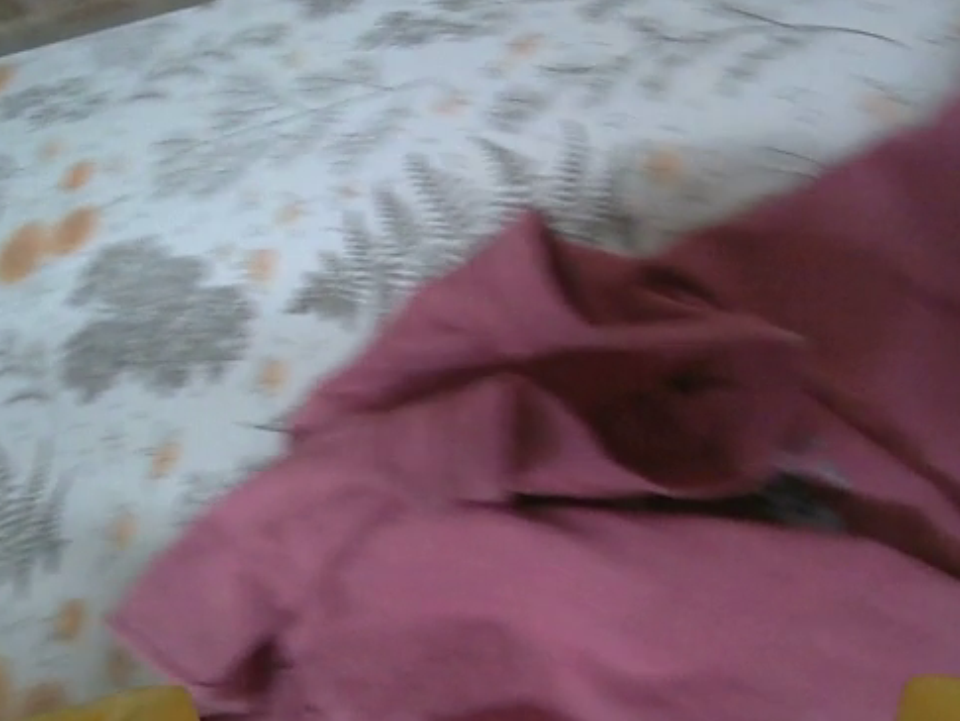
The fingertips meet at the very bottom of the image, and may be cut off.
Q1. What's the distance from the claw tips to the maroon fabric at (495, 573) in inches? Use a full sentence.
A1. From the fingertips, the distance to the maroon fabric comes to 5 inches.

